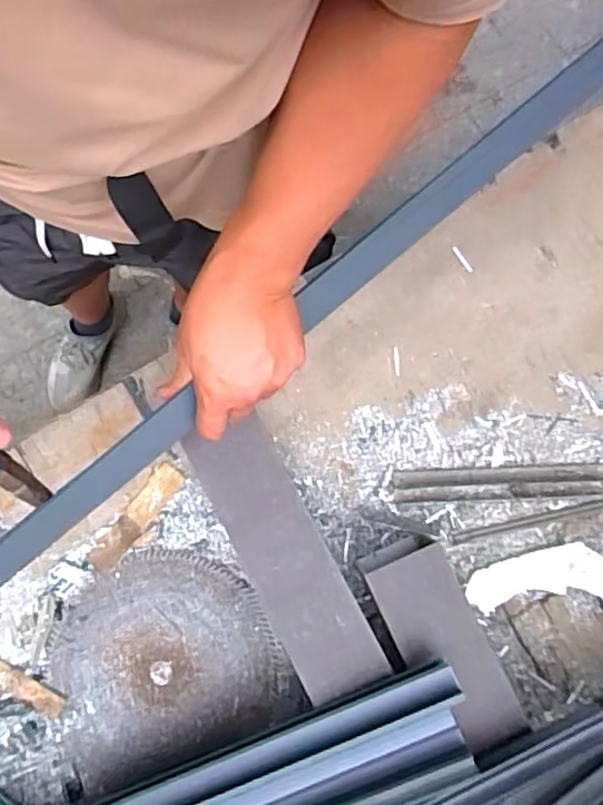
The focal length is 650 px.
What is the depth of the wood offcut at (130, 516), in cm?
70.4
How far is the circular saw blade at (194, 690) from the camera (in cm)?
68.5
